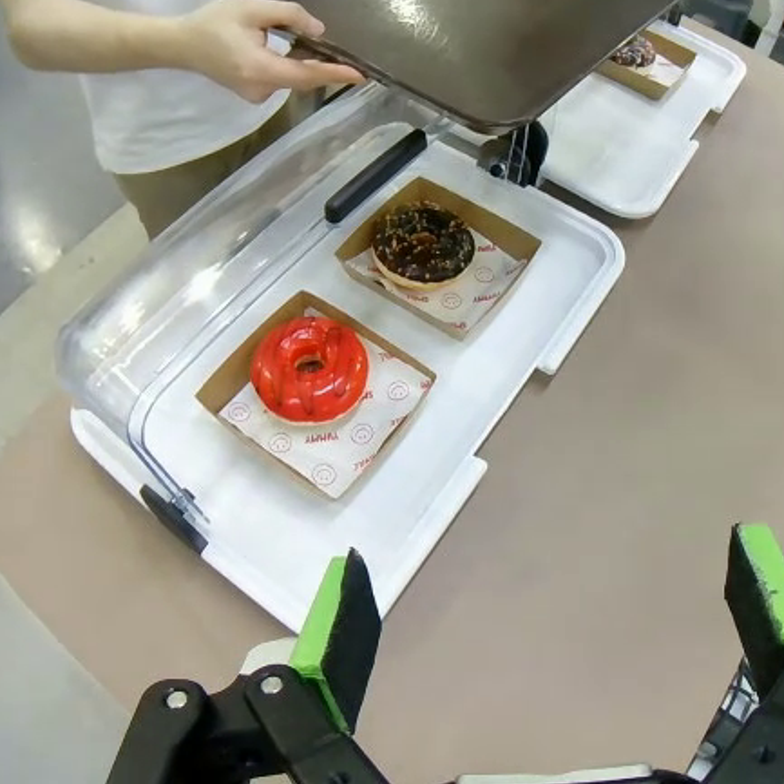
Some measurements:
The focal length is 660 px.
Operator: What's the grasp width for the chocolate donut seen at (x=422, y=245)?
Robot: 9.5cm
Operator: Width of the red-glazed donut seen at (x=308, y=366) please.
Robot: 9.0cm
Operator: Please estimate how far the chocolate donut seen at (x=422, y=245) lies from the white tray seen at (x=277, y=533).
Robot: 27.7cm
